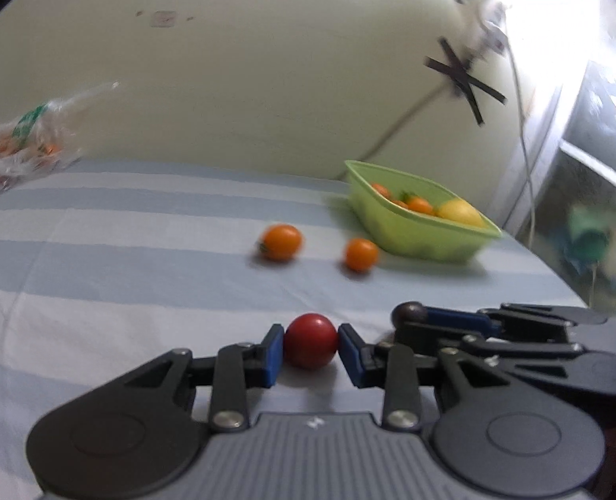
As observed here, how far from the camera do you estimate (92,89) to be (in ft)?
0.972

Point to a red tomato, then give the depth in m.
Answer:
(310, 340), 0.142 m

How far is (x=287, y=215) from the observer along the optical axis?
0.320 meters

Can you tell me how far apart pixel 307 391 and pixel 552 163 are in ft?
2.435

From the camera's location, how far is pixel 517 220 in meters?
0.605

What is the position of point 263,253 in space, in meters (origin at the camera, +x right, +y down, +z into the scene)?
(-0.038, 0.003, 0.247)

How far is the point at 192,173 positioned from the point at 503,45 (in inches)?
22.10

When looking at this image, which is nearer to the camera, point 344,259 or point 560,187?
point 344,259

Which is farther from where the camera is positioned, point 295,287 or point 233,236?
point 233,236

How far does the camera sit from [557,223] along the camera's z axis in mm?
519

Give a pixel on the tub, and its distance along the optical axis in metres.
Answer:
(419,232), 0.275 metres

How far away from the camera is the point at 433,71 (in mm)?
423

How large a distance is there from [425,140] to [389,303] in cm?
40.5

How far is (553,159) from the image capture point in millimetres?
497

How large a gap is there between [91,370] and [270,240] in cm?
15.9

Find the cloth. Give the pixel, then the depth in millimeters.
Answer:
(149, 236), 227 millimeters

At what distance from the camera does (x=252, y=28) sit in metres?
0.326

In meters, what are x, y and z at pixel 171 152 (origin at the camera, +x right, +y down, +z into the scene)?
(-0.208, -0.150, 0.400)

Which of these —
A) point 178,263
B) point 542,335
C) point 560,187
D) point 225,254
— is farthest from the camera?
point 560,187

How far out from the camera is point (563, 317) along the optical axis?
0.134 meters

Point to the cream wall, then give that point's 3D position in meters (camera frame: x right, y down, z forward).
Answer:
(228, 90), at (-0.115, -0.233, 0.374)
